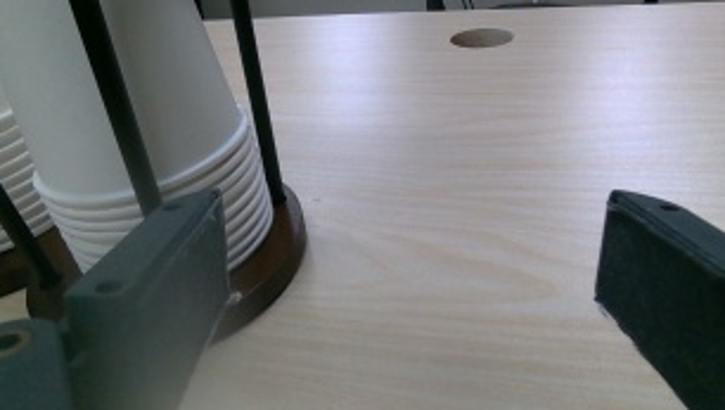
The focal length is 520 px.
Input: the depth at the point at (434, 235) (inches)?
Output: 8.2 in.
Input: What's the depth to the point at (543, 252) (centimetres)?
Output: 19.2 cm.
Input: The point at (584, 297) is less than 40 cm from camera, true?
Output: Yes.
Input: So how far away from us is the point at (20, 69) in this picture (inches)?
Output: 5.5 in.
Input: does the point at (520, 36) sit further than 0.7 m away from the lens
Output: No.
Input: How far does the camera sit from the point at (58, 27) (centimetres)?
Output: 13.2 cm.
